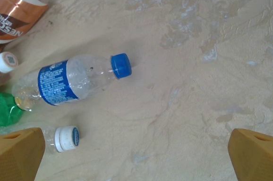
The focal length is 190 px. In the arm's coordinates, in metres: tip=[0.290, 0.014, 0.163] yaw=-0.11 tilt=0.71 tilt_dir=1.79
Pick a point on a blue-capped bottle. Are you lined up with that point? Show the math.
Blue-capped bottle: at (74, 80)
Going straight down, the gripper lands at: (168, 119)
Gap right in the picture ≈ -0.103 m
Gap up in the picture ≈ 0.047 m
Picture right, in the arm's axes = (cos(yaw), sin(yaw)) = (cos(-0.11), sin(-0.11)) = (0.994, -0.110)
Picture up, in the arm's axes = (-sin(yaw), cos(yaw)) = (0.110, 0.994)
Move = gap right × picture right + gap up × picture up = -0.103 × (0.994, -0.110) + 0.047 × (0.110, 0.994) = (-0.097, 0.058) m
Target = tip + move = (0.290, 0.014) + (-0.097, 0.058) = (0.193, 0.072) m
Length of the move = √((-0.097)² + 0.058²) = 0.113 m
Lined up (within 0.02 m)? 0.113 ≥ 0.02, so no
